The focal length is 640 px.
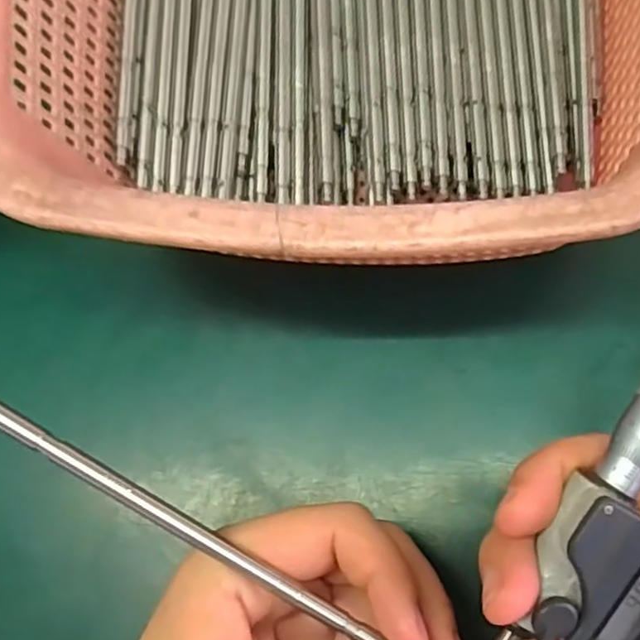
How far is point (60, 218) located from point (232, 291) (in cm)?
7.8

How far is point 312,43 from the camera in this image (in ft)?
0.93

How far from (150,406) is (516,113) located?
17.9 centimetres

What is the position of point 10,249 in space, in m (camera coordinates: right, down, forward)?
(-0.114, -0.020, 0.306)

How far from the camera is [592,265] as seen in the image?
242 mm

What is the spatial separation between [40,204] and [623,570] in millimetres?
187

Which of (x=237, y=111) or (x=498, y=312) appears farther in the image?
(x=237, y=111)

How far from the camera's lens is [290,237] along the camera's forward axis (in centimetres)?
19.1

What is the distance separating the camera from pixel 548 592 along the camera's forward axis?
0.487 feet

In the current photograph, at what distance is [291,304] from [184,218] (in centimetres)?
7.8

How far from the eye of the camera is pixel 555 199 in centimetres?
17.9

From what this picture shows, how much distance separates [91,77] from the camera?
279mm

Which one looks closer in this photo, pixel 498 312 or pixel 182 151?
pixel 498 312

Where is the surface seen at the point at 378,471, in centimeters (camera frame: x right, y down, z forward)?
(2.4, 5.9, 24.0)

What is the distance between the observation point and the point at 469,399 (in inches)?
9.52

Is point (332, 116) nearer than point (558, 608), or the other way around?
point (558, 608)

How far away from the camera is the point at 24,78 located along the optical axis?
0.815ft

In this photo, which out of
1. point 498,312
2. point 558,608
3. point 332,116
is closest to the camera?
point 558,608

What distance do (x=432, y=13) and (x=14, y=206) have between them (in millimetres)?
163

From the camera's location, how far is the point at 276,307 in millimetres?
272

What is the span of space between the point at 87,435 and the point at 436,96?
7.26 inches

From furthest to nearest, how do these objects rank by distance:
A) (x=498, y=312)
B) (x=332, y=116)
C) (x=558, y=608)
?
(x=332, y=116), (x=498, y=312), (x=558, y=608)

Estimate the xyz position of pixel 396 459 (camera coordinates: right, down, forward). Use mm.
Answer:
(31, 55, 240)
